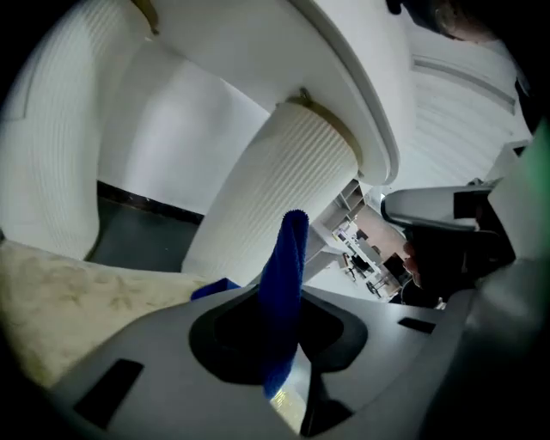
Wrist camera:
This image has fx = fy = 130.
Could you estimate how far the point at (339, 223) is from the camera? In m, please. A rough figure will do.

The camera is 1.36 m from the point at (339, 223).

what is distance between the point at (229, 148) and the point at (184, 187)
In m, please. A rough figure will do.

0.31 m

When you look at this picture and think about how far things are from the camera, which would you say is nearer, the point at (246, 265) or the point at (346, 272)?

The point at (246, 265) is the nearer one.

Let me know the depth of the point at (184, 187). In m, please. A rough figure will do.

Depth: 0.59 m.

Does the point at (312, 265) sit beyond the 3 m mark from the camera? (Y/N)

N

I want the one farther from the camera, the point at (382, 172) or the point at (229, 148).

The point at (229, 148) lies farther out.

